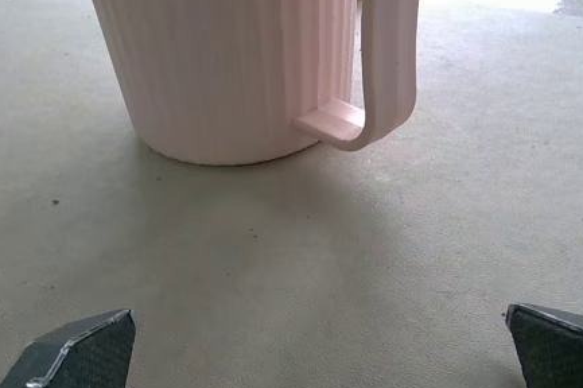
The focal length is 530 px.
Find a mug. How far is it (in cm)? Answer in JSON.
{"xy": [236, 53], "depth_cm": 13.1}
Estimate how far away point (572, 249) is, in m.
0.122
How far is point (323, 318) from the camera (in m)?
0.115
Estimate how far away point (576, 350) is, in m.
0.078
